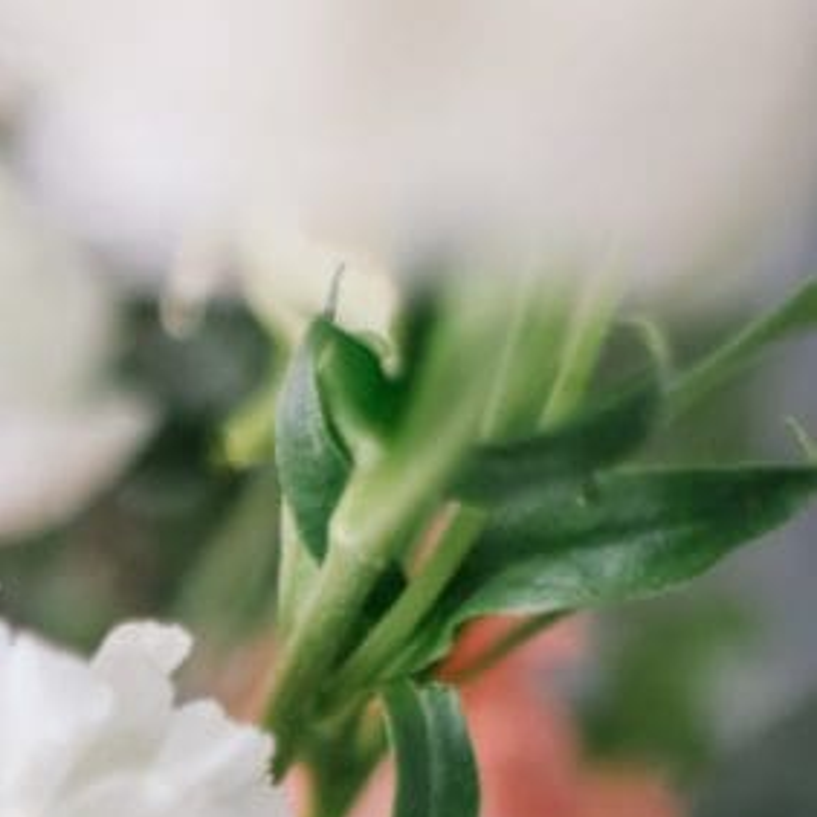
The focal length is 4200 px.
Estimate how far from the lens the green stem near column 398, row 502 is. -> Approx. 279 mm
